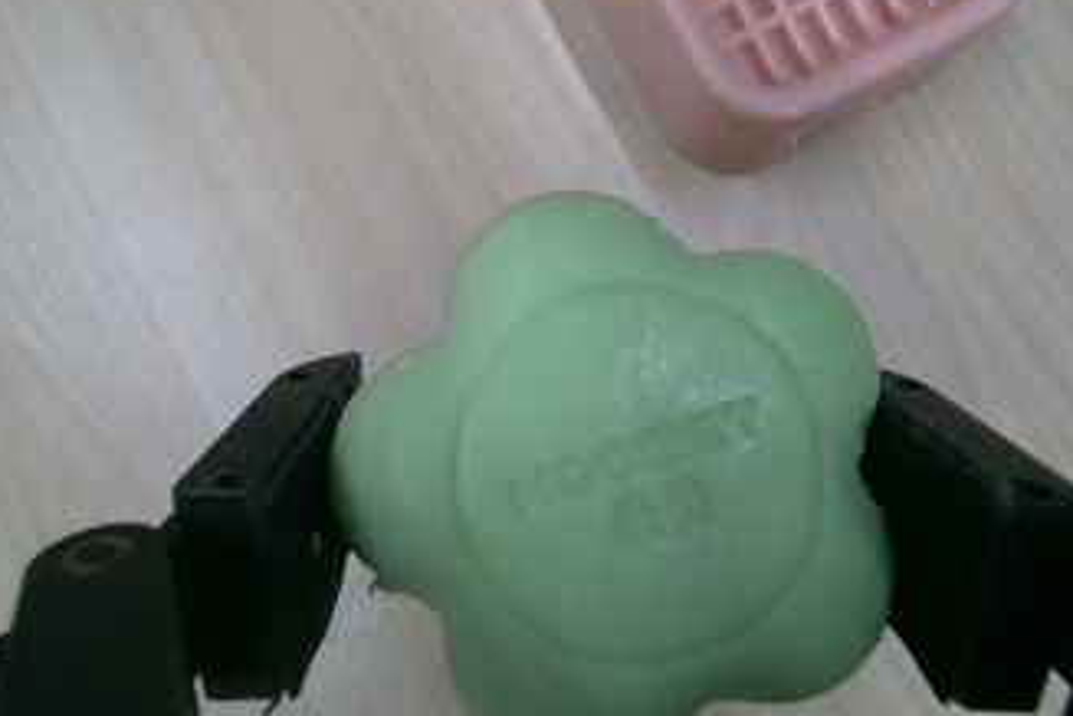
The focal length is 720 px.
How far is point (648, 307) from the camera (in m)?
0.070
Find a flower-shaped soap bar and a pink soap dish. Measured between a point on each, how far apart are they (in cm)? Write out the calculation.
Flower-shaped soap bar: pixel (602, 491), depth ≈ 6.7 cm
Pink soap dish: pixel (769, 44), depth ≈ 17.0 cm
Difference across the image ≈ 10.0 cm
Depth difference = 17.0 - 6.7 = 10.3 cm
Total distance = sqrt(difference across the image^2 + depth difference^2) = sqrt(10.0^2 + 10.3^2) = 14.4 cm
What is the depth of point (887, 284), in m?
0.184
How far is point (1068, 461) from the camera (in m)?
0.183
